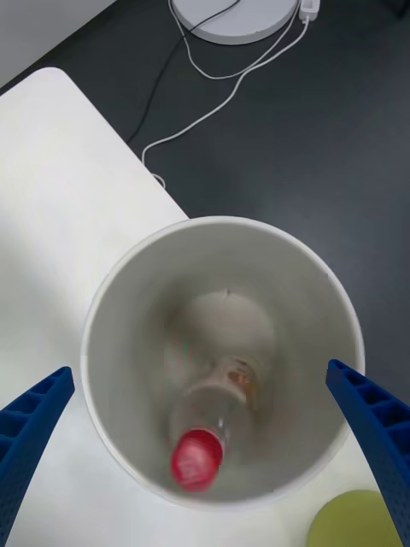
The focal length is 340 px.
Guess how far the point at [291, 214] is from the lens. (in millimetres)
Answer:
1265 millimetres
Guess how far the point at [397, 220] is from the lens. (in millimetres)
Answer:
1224 millimetres
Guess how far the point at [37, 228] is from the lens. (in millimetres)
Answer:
523 millimetres
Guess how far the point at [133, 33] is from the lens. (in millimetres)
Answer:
1505 millimetres
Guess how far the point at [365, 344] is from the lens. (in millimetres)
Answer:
1147 millimetres
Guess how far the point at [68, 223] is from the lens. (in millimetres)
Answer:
521 millimetres
